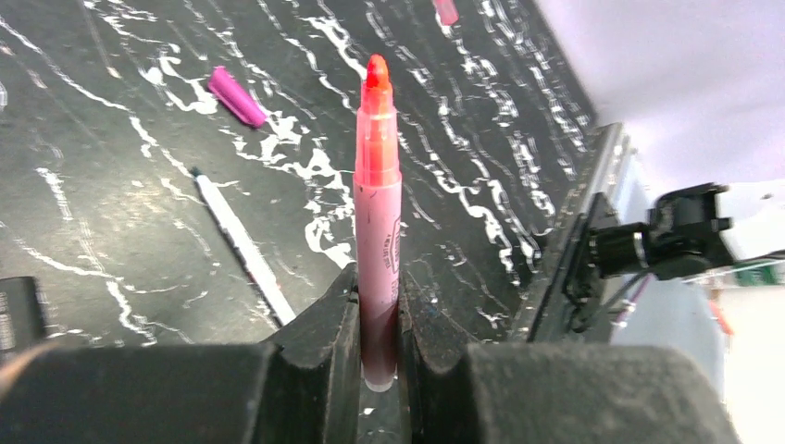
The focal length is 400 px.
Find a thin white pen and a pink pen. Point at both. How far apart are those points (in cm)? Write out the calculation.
Thin white pen: pixel (230, 224), depth ≈ 23.2 cm
Pink pen: pixel (377, 170), depth ≈ 8.6 cm
Gap across the image ≈ 8.9 cm
Depth gap = 23.2 − 8.6 = 14.6 cm
Straight-line distance = √(gap across the image² + depth gap²) = √(8.9² + 14.6²) = 17.1 cm
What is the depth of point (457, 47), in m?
0.431
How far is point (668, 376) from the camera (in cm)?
3.2
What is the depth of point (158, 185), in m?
0.218
